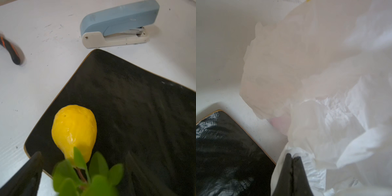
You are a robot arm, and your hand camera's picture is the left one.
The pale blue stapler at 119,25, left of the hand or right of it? Right
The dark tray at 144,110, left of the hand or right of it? Right
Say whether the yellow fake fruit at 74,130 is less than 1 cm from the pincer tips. No
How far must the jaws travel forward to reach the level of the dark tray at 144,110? ~8.0 cm
